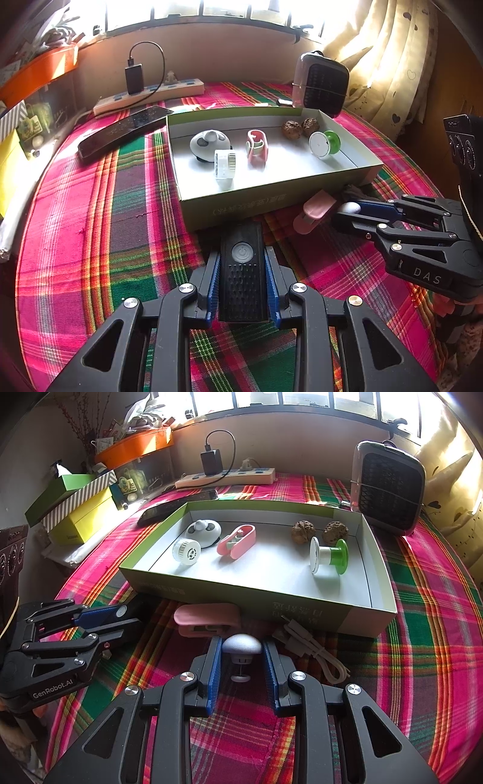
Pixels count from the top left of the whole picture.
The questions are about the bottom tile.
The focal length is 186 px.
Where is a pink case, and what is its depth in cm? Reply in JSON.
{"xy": [208, 621], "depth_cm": 12.5}
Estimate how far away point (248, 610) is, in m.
0.14
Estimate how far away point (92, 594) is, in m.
0.20
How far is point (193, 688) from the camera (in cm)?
7.4
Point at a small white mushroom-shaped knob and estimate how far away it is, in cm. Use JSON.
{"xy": [241, 644], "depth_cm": 10.7}
